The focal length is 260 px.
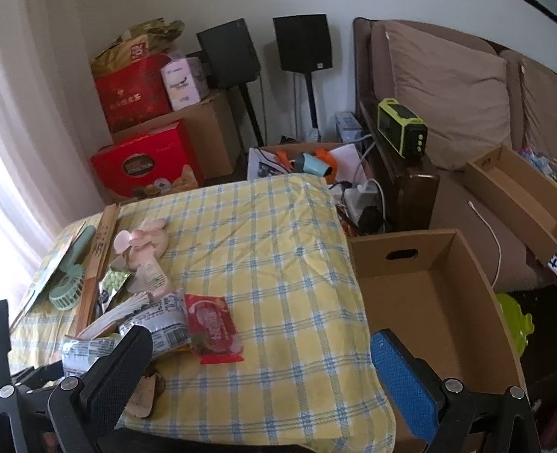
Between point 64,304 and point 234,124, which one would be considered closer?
point 64,304

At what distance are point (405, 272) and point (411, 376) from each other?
484 mm

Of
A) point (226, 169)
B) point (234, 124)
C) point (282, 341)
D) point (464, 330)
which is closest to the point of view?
point (282, 341)

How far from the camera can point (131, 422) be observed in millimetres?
167

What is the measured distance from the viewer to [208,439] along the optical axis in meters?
0.162

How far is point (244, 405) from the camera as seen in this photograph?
0.184 m

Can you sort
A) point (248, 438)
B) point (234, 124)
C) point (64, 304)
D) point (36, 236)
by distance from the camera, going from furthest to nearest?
point (234, 124), point (36, 236), point (64, 304), point (248, 438)

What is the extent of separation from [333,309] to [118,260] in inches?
10.97

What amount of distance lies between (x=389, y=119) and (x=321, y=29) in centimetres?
49.7

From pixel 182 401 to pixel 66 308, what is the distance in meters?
0.252

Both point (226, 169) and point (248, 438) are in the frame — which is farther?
point (226, 169)

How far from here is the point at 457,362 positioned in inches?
12.95

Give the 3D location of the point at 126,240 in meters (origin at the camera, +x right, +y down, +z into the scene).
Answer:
(-0.221, 0.016, 0.338)

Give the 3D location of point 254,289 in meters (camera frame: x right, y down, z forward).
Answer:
(-0.026, 0.069, 0.283)

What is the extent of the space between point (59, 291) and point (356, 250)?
19.95 inches

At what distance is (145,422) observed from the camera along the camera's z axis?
0.554ft

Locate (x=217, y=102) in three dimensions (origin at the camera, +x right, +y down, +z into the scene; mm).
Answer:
(-186, -396, 754)

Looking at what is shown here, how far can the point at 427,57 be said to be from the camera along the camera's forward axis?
62.9 cm

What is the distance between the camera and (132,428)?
0.165 metres

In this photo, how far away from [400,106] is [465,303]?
431mm

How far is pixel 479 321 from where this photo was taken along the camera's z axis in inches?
12.74

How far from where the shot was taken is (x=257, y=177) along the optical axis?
2.394 feet

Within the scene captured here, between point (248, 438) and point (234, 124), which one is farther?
point (234, 124)
